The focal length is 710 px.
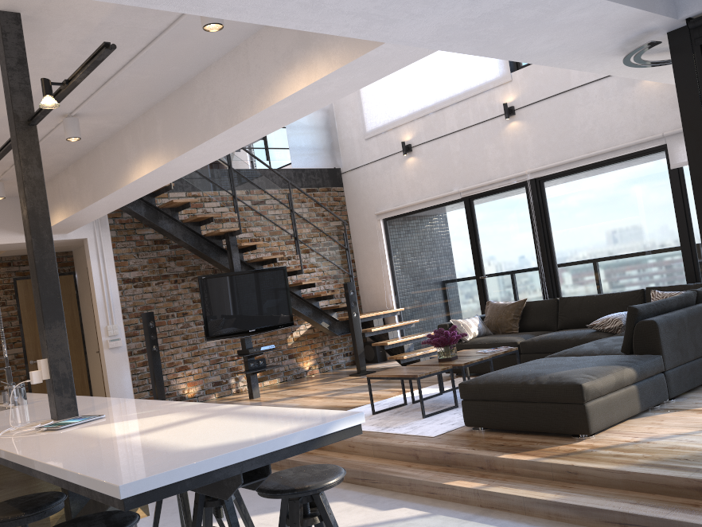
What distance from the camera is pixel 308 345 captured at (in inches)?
390

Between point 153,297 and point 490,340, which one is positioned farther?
point 153,297

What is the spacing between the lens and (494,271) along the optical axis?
8758mm

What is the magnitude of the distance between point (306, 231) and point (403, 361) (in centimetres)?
205

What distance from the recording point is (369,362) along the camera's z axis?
10.3 meters

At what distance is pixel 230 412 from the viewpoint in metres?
2.71

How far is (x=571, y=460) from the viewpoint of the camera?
3839 mm

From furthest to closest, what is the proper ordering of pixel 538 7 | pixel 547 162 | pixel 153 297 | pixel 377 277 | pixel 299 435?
pixel 377 277 > pixel 153 297 > pixel 547 162 > pixel 538 7 > pixel 299 435

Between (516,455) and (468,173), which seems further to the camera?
(468,173)

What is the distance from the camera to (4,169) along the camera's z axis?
6450 millimetres

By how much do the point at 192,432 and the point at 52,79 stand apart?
115 inches

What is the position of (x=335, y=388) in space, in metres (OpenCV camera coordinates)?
(-0.18, 1.45, 8.21)

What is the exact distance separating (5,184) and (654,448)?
20.6 ft

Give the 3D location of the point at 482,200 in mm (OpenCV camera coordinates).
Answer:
(1638, -786, 8798)

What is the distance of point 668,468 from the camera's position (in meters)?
3.45

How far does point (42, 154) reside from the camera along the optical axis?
6.13 metres

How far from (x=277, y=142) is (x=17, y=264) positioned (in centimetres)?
386

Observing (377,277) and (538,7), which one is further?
(377,277)

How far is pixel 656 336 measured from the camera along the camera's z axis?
15.9 feet

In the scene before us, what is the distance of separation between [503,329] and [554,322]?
0.56m

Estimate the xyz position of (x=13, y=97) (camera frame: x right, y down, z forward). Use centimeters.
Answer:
(-160, -78, 335)

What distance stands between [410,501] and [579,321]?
12.0 ft

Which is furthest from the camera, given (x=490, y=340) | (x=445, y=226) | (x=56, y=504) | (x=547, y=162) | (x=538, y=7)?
(x=445, y=226)
